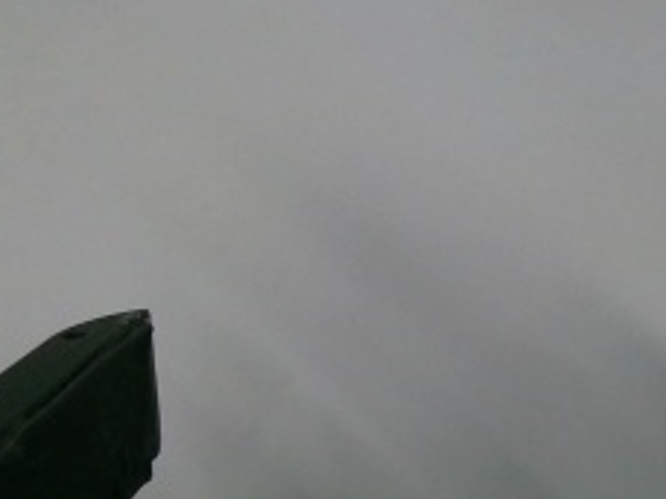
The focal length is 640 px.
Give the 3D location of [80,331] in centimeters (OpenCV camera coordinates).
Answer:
(-3.2, 1.1, 8.4)

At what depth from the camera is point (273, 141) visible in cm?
18.2

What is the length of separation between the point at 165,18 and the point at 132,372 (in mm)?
163

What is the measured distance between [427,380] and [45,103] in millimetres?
140

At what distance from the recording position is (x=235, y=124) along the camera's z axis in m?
0.187

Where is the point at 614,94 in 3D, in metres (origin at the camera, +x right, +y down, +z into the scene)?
(0.084, -0.046, 0.184)

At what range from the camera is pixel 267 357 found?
14.4cm

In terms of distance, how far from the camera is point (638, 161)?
16.8cm

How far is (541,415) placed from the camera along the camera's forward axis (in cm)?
13.0

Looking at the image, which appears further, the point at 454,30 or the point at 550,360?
the point at 454,30

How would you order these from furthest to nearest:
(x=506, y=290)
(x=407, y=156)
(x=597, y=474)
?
(x=407, y=156) > (x=506, y=290) > (x=597, y=474)

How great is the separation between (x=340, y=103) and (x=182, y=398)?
9.6 cm

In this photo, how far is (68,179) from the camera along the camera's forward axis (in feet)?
0.588

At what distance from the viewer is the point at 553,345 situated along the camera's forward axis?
13.9cm

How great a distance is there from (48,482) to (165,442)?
7.1cm

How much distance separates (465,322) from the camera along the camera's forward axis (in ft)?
0.475

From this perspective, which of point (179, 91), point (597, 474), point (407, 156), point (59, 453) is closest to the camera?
point (59, 453)

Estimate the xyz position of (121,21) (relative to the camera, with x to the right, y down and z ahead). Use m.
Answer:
(-0.068, -0.073, 0.216)

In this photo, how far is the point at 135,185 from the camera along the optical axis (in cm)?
17.6

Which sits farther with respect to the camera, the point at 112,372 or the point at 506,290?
the point at 506,290

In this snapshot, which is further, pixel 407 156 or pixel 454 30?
pixel 454 30

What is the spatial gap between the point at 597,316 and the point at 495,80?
0.272ft

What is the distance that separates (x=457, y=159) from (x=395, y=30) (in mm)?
58
